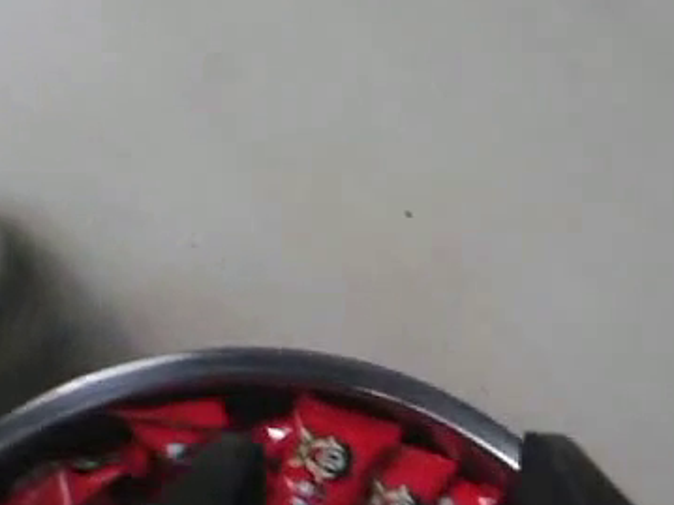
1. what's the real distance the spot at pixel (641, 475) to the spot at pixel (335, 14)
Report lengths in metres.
~0.169 m
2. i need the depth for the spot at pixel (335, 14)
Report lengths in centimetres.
~28.6 cm
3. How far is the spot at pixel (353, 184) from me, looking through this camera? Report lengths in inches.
~11.1 in
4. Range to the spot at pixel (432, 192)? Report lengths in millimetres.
~282 mm
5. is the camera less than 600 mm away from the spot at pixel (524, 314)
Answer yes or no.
Yes
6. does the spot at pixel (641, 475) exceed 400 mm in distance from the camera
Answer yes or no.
No
